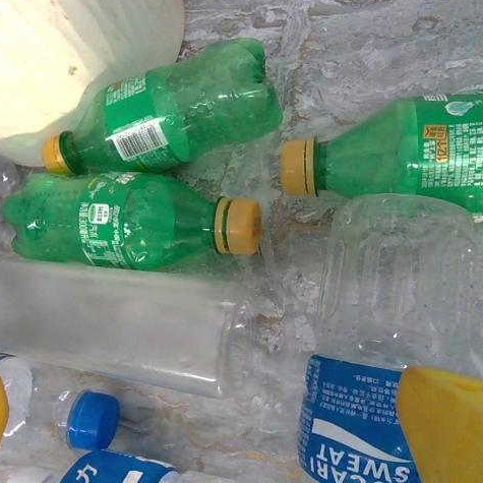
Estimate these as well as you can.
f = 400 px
Q1. I need the width of the green bottle @ 158,119. Reply in plain English.
A1. Edge to edge, the green bottle @ 158,119 spans 5.7cm.

Q2. How long is the green bottle @ 158,119 in reality? Reply in plain English.
A2. A ruler laid along the green bottle @ 158,119 would read about 15.3cm.

Q3. Work out how far the blue cap @ 94,416 is from the camera's viewpoint. Reply in plain English.
A3. The camera is separated from the blue cap @ 94,416 by 21.6cm.

Q4. Need depth of the green bottle @ 158,119 from the camera. Reply in plain English.
A4. From the lens, the green bottle @ 158,119 is about 22.9cm away.

